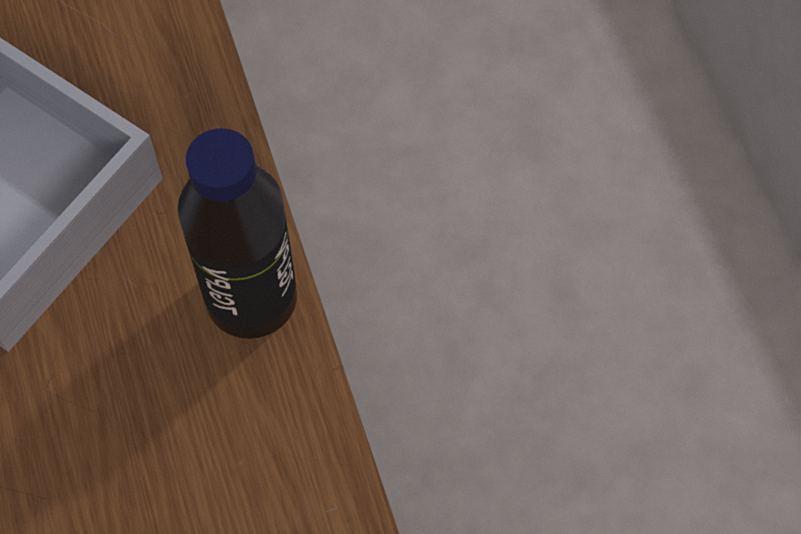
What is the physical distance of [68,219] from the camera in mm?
719

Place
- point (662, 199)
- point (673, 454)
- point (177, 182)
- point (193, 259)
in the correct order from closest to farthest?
point (193, 259) → point (177, 182) → point (673, 454) → point (662, 199)

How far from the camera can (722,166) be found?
5.878ft

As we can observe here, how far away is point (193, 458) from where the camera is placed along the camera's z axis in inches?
28.18

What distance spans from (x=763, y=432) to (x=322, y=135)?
66.0cm

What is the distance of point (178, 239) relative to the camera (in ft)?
2.521

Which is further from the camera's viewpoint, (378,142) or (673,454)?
(378,142)

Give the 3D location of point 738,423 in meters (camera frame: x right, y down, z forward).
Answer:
(0.396, 0.183, 1.646)

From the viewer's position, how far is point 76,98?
0.750 meters

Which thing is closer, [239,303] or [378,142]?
[239,303]

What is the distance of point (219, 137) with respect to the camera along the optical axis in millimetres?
622

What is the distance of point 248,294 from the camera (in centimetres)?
69.2

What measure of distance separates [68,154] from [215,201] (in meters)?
0.193

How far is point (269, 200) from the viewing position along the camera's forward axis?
0.647 metres

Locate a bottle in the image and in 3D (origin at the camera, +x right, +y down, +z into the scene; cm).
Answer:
[237, 236], at (-7.5, -1.4, 64.3)

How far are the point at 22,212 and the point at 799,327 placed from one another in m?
1.160

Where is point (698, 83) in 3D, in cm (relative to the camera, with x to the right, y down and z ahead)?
(39.2, -24.1, 184.4)

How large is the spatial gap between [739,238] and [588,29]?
355mm
